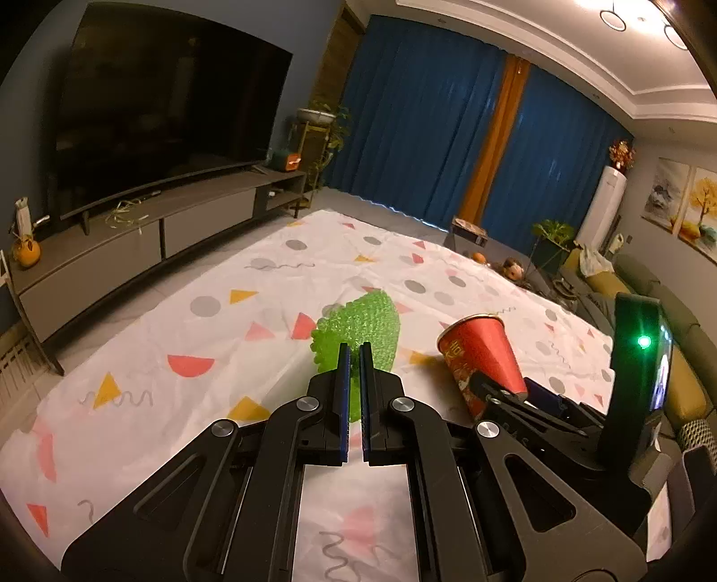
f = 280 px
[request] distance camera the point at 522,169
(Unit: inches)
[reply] Roughly 98.4 in.
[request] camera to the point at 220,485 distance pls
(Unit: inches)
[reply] 1.8 in or so.
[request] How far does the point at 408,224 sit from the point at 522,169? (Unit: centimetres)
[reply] That's roughly 153.4 cm.
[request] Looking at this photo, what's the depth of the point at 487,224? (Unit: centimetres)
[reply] Maybe 289.4 cm.
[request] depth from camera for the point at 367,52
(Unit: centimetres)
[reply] Close to 236.8 cm.
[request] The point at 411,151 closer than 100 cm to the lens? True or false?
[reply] False.
